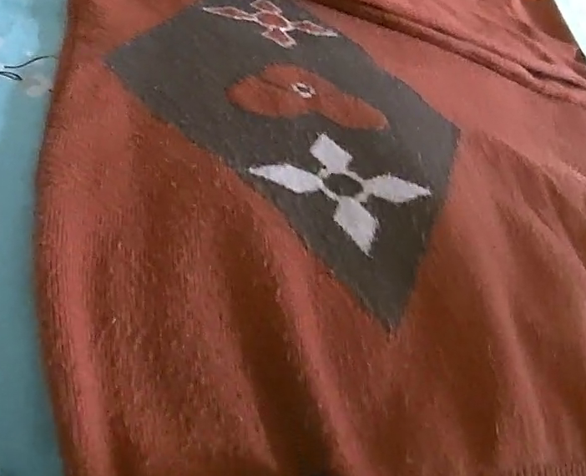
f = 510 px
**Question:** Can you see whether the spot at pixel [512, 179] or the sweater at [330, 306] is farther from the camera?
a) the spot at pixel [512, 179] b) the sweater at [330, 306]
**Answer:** a) the spot at pixel [512, 179]

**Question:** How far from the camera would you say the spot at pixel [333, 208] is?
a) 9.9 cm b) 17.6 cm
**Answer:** b) 17.6 cm

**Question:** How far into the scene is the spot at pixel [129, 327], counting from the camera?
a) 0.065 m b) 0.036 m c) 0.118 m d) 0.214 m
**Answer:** c) 0.118 m

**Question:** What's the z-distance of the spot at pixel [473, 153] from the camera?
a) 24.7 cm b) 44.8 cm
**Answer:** a) 24.7 cm

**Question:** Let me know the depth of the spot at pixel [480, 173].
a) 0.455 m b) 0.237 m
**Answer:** b) 0.237 m

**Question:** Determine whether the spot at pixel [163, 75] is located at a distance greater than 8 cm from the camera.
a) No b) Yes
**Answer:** b) Yes

